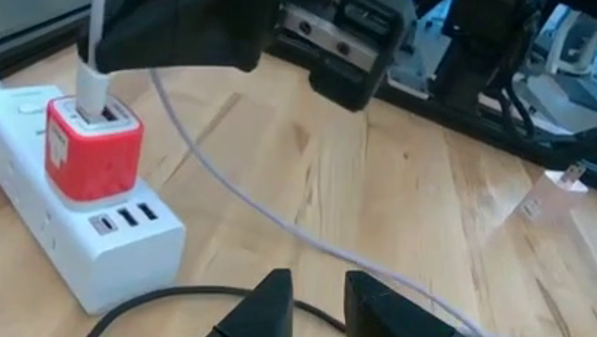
Input: In pixel coordinates with the origin at the top-left and y increasing downward, which has the larger y value: the white power strip or the red charger?
Output: the white power strip
Input: For the white power strip to be kept by the crop, which half of the frame should be trimmed off, left or right?
Output: right
Input: Of the left or right border of the picture, which does the white power strip sit nearer to?
Output: left
Input: Should someone who says the plug appears right of the gripper in the wrist camera view be corrected?
Output: yes
